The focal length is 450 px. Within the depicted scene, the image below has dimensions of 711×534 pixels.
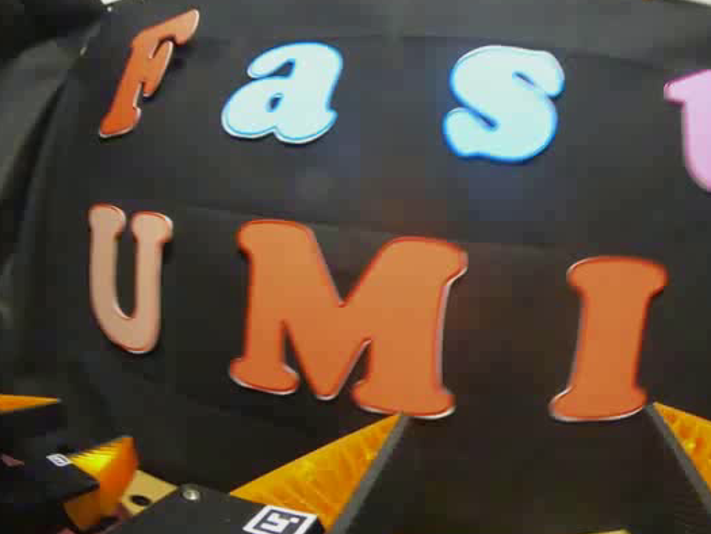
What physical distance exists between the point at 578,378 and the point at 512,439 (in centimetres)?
14.7

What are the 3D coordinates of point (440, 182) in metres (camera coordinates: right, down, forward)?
(0.126, -0.144, 0.635)

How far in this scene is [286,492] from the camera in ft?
0.338

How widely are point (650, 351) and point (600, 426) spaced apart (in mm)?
154

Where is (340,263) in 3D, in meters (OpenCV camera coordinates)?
(-0.023, -0.005, 0.651)

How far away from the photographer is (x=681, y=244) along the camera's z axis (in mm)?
518

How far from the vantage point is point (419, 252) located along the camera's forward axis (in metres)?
0.624

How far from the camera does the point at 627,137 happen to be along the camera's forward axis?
1.842ft

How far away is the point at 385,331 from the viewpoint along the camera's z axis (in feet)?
2.049

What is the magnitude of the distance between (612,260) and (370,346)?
384 mm

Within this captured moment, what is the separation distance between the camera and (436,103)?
665 mm

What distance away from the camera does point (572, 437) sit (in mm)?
560

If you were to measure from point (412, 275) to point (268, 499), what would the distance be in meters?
0.537

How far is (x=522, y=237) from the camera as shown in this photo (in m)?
0.589

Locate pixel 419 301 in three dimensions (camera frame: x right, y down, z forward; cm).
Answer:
(8.9, 5.6, 61.7)

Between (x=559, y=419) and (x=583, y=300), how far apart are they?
0.211m

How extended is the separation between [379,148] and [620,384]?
0.556m

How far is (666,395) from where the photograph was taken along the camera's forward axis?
0.514m

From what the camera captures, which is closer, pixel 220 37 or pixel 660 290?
pixel 660 290

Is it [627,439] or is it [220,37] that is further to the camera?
[220,37]
